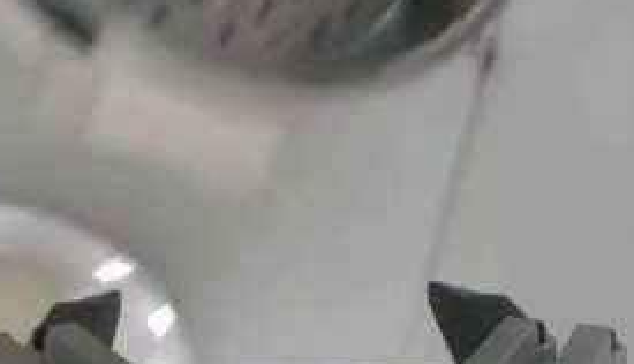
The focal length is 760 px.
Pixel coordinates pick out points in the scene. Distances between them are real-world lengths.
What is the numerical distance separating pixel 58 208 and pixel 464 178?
33.2 centimetres

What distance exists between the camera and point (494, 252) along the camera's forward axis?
602mm

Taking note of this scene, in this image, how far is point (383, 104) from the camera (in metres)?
0.594

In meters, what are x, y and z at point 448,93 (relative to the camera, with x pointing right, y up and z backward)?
(0.105, 0.073, -0.629)

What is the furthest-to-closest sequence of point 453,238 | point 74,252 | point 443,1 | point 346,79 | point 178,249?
point 453,238 > point 178,249 > point 74,252 > point 443,1 > point 346,79

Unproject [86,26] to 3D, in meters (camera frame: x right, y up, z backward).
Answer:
(-0.096, 0.064, -0.304)

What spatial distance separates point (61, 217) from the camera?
45.7 cm

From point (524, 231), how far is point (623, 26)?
17.2 centimetres

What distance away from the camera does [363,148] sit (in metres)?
0.584

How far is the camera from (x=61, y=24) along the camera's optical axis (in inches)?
11.93

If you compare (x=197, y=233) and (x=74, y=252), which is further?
(x=197, y=233)

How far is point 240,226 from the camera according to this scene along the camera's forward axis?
20.87 inches

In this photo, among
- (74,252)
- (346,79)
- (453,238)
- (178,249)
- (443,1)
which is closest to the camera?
(346,79)

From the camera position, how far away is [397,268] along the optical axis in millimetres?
611

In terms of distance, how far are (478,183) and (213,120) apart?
1.228 feet

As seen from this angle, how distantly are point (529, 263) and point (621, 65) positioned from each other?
0.530 feet

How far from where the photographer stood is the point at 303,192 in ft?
1.827

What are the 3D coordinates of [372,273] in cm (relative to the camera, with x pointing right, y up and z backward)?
(4.1, -6.9, -59.8)

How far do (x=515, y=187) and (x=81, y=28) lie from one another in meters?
0.397

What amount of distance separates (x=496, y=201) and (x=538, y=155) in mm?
48

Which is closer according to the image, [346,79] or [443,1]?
[346,79]

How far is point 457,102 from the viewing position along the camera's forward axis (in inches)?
25.04

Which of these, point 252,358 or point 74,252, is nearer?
point 74,252
